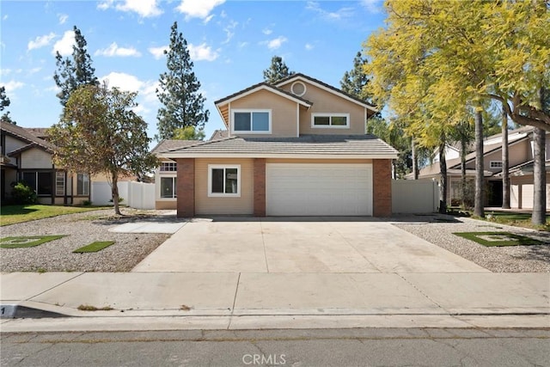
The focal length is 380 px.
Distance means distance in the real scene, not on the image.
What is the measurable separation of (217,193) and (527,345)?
14.4m

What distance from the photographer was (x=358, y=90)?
44.8m

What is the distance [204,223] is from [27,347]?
34.3 ft

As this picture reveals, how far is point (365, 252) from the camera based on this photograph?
10.0 meters

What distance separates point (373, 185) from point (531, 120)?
795 centimetres

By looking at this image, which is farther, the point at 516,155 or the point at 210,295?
the point at 516,155

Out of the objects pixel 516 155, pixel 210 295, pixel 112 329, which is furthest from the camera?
pixel 516 155

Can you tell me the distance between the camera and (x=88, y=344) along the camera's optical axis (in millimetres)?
4766

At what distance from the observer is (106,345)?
15.5ft

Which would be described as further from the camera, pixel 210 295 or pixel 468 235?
pixel 468 235

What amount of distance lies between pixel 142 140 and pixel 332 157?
9014 millimetres

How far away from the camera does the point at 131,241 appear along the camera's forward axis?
36.1 ft

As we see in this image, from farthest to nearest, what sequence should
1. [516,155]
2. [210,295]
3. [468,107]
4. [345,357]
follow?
1. [516,155]
2. [468,107]
3. [210,295]
4. [345,357]

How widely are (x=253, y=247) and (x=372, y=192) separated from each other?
9.16m

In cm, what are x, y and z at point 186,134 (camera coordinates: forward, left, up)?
(4109, 954, 531)

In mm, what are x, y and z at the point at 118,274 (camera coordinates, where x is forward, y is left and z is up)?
(7758, 3207, -1863)

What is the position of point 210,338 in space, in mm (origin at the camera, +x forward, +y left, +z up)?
(4918, 830, -2005)

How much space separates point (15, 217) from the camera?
1820 cm

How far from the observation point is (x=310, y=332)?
514 cm

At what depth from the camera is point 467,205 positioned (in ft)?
79.7

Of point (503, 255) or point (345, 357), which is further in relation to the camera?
point (503, 255)

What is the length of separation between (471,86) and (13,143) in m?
31.5

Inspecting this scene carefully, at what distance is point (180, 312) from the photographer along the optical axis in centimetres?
583
